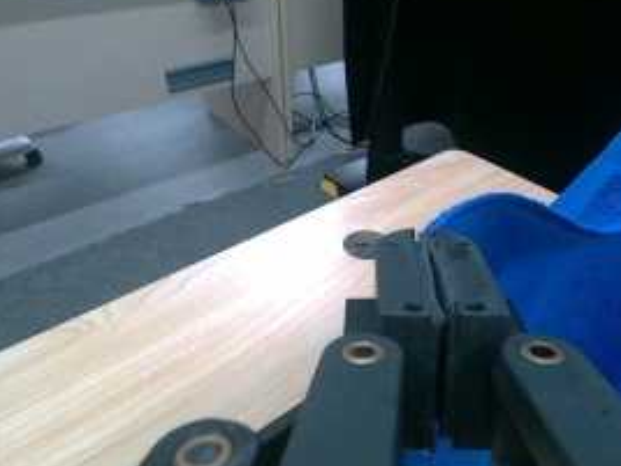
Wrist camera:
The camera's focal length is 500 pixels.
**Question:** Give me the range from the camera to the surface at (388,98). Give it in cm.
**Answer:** 156.0 cm.

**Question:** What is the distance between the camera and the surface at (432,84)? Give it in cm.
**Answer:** 164.8 cm.

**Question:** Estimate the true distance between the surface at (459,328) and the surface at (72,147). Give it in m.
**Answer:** 2.066 m.

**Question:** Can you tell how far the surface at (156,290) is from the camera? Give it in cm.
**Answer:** 47.2 cm.

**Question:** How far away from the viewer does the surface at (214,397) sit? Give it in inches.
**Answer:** 14.9 in.

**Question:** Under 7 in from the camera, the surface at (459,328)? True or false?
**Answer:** True.

